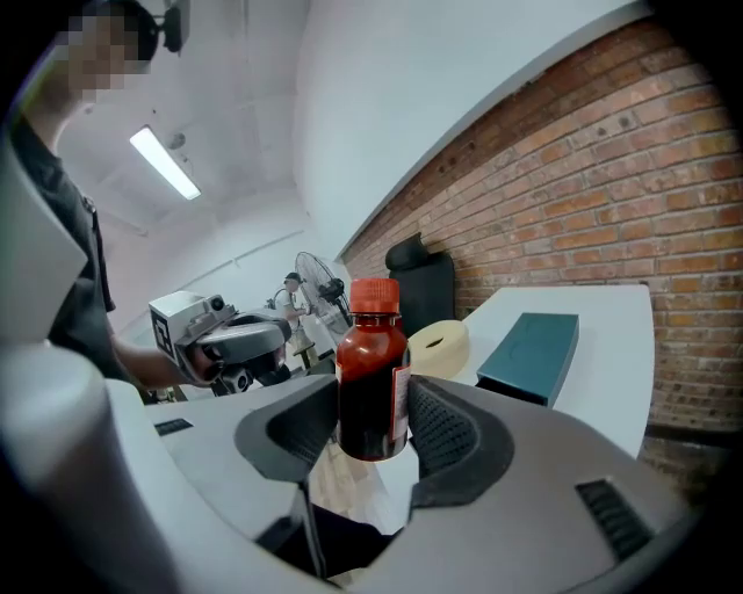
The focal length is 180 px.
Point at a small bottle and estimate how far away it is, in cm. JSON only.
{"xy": [372, 372], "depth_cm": 8.6}
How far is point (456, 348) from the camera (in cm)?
42.7
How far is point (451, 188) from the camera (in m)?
0.754
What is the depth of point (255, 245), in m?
2.628
